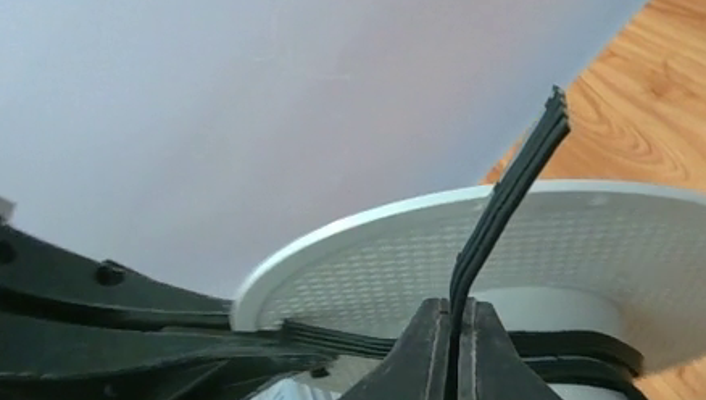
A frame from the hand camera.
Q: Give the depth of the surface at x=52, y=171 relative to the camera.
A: 71.2 cm
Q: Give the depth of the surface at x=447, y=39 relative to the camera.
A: 73.7 cm
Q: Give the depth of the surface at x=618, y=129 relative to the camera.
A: 64.5 cm
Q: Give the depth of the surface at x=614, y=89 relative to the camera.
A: 67.8 cm
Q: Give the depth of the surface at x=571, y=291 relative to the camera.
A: 21.5 cm
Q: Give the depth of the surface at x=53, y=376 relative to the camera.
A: 22.9 cm
